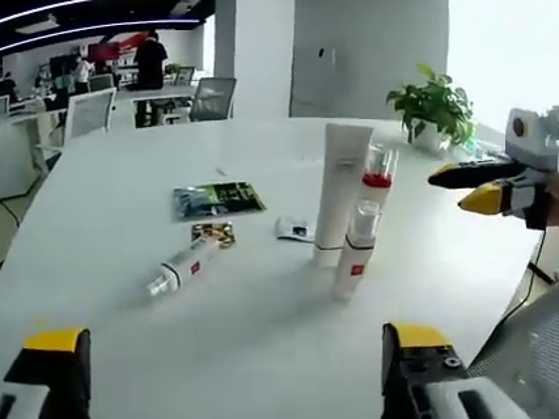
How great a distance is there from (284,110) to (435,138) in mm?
2443

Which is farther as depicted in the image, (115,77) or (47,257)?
(115,77)

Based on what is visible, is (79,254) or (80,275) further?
(79,254)

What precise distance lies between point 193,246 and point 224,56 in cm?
299.2

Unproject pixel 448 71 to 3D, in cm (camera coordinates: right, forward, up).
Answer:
(163.8, 199.4, 124.5)

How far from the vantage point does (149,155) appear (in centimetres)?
69.7

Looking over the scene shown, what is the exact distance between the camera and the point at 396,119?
103.56 inches

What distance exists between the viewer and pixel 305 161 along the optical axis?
0.734m

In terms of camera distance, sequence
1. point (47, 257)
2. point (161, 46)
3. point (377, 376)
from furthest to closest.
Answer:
1. point (161, 46)
2. point (47, 257)
3. point (377, 376)

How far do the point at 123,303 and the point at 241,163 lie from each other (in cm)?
48.3

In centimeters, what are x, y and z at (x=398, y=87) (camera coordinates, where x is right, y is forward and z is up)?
(128.2, 248.9, 124.0)

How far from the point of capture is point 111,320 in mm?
242

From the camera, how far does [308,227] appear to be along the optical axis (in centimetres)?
44.4

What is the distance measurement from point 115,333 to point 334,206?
0.280 meters

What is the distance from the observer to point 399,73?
2428mm

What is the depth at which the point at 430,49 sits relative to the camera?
2046mm

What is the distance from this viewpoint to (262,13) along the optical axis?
8.023ft

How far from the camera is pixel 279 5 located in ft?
8.149

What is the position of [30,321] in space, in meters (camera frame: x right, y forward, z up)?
(-0.280, 0.201, -0.136)

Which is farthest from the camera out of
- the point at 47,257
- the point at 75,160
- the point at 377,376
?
the point at 75,160

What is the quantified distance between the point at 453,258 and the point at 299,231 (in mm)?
275

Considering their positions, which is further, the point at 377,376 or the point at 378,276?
the point at 378,276

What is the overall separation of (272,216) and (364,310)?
229 millimetres
